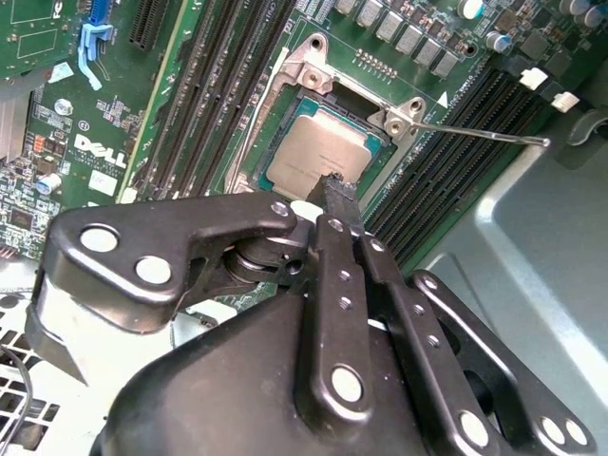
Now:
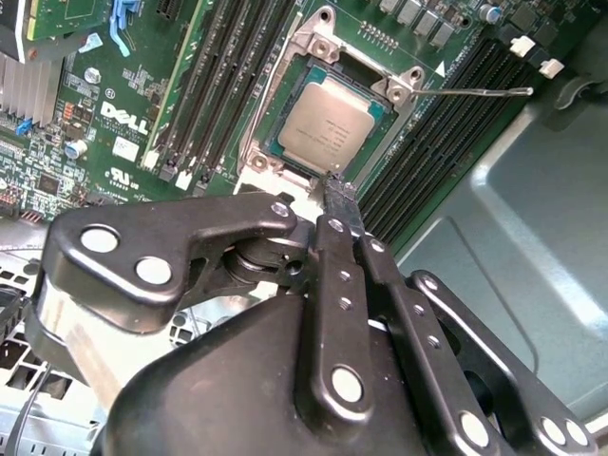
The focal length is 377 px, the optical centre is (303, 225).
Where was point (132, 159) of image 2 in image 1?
[110, 193]
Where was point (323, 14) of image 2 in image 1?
[314, 42]
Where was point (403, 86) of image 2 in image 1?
[402, 119]
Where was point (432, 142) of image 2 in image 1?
[434, 176]
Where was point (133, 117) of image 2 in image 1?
[109, 150]
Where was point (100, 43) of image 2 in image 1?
[70, 73]
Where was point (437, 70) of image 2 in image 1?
[439, 101]
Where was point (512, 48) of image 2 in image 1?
[522, 81]
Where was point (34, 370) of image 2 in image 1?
[6, 418]
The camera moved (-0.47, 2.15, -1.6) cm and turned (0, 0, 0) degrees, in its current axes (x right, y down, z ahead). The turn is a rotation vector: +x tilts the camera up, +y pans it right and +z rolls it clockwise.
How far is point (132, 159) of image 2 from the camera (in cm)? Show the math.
Same point in image 1: (110, 193)
Lens distortion: small
Without the rotation = (110, 193) rotated by (0, 0, 0) degrees = (110, 193)
Shift in y = 193 - 159 = 34 px
Pixels from centre = 193 - 225 = -32 px
Depth = (focal length × move down - pixels from centre × move ahead) / shift = (377 × 2.15 - (-32) × (-1.6)) / 34 = (810.55 - 51.2) / 34 = 759.35 / 34 = 22.3 cm
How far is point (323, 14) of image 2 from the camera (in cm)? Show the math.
Same point in image 1: (314, 42)
Lens distortion: small
Without the rotation = (314, 42) rotated by (0, 0, 0) degrees = (314, 42)
Shift in y = 42 - 14 = 28 px
Pixels from centre = 42 - 225 = -183 px
Depth = (focal length × move down - pixels from centre × move ahead) / shift = (377 × 2.15 - (-183) × (-1.6)) / 28 = (810.55 - 292.8) / 28 = 517.75 / 28 = 18.5 cm
